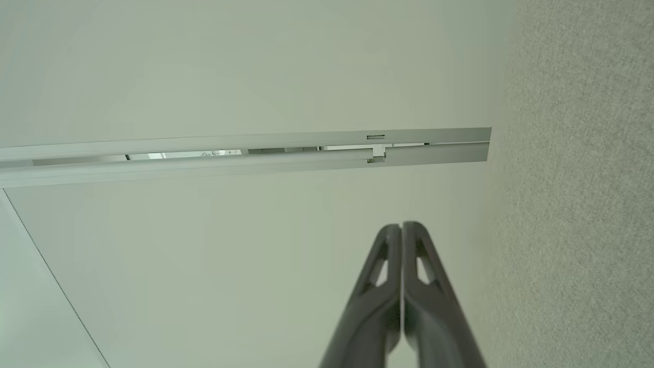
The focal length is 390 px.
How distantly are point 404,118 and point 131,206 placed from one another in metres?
0.590

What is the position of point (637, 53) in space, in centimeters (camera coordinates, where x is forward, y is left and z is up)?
(15.9, -14.0, 6.0)

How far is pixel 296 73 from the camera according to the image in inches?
28.27

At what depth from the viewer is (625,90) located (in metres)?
0.169

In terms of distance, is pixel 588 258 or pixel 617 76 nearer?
pixel 617 76

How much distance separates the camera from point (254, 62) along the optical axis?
0.715m

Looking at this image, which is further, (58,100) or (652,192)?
(58,100)

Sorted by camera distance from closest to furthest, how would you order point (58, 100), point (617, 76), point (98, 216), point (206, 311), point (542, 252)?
1. point (617, 76)
2. point (542, 252)
3. point (58, 100)
4. point (98, 216)
5. point (206, 311)

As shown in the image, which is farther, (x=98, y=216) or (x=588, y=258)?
(x=98, y=216)

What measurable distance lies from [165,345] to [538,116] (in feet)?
3.631

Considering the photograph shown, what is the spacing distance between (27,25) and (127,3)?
0.180 m

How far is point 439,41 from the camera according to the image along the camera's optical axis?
26.25 inches

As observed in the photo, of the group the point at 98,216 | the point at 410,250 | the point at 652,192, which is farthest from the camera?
the point at 98,216

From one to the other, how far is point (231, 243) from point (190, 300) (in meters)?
0.212

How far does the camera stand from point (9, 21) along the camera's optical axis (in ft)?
2.353

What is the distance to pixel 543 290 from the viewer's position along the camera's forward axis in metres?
0.252

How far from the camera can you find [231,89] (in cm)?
74.1

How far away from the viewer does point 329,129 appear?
765mm

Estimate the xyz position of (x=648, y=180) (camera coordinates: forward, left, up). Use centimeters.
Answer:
(15.4, -14.2, 0.2)

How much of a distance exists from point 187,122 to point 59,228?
0.402 meters

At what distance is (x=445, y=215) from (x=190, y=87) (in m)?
0.560

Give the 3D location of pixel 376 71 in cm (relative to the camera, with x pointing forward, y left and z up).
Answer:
(70.2, -9.0, 20.0)

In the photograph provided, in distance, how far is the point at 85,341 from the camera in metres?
1.081
